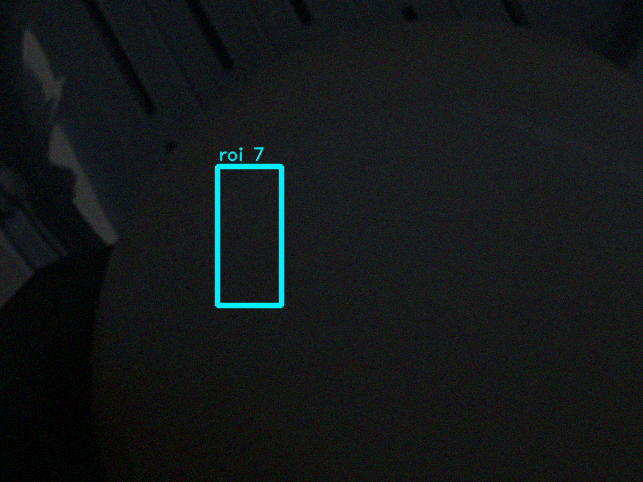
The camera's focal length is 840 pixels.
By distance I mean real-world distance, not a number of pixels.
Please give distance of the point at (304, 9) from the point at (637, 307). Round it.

Approximately 5 inches

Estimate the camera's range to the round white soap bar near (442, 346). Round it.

Approximately 3 inches

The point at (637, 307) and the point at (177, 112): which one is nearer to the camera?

The point at (637, 307)

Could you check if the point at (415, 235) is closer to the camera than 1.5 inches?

No

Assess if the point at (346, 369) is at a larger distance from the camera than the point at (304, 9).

No

